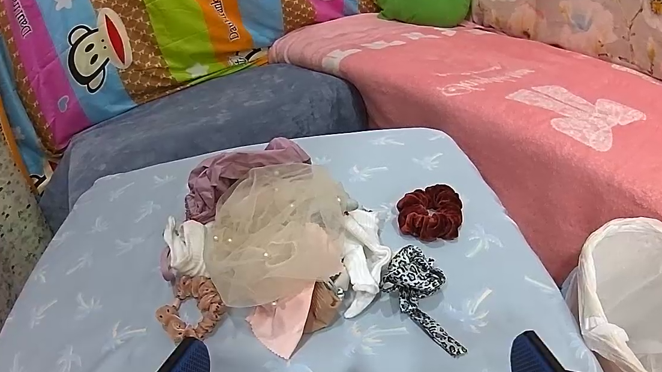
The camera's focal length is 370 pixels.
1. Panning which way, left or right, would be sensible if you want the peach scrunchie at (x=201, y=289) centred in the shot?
left
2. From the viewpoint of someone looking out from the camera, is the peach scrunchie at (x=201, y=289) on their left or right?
left
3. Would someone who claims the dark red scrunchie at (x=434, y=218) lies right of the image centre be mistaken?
no
